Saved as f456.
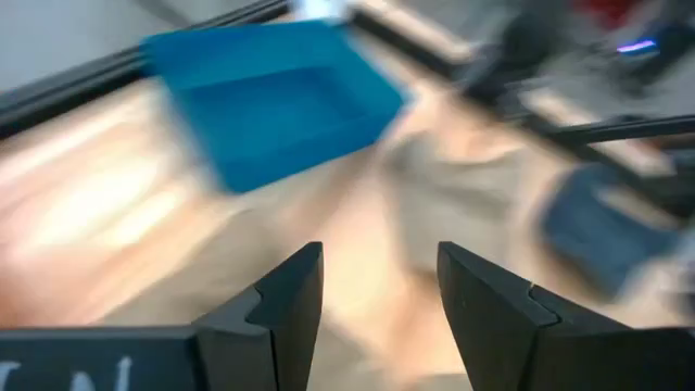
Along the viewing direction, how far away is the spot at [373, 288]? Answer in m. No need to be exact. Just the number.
0.34
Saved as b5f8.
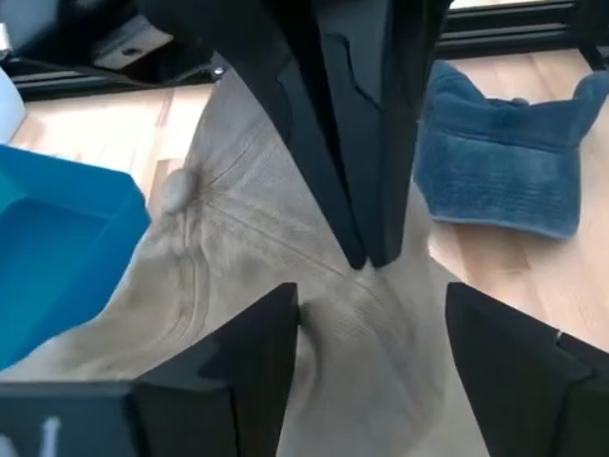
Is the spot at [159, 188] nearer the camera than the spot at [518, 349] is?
No
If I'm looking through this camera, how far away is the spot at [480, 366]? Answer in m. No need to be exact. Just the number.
0.08
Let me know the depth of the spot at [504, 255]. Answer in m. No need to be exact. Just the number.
0.32
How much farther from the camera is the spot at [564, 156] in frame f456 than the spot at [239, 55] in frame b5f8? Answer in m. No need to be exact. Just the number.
0.50
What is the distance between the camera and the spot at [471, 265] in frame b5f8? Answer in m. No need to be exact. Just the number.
0.32
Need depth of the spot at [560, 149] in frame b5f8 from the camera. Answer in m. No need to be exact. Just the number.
0.32
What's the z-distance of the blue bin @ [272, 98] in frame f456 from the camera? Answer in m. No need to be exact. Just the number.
0.46
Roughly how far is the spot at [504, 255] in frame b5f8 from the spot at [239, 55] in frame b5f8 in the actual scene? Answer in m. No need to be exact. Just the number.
0.29
